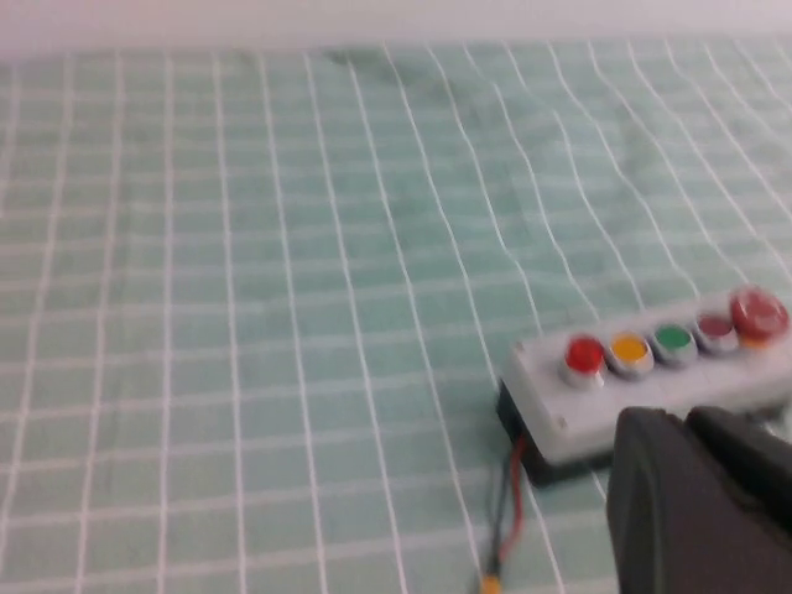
<question>For my lab report, what is the width of the button at (631, 359)? A rough figure will do.</question>
<answer>3 cm</answer>
<question>So how far away from us is the button at (631, 359) in this picture? A rough figure will do.</question>
<answer>48 cm</answer>
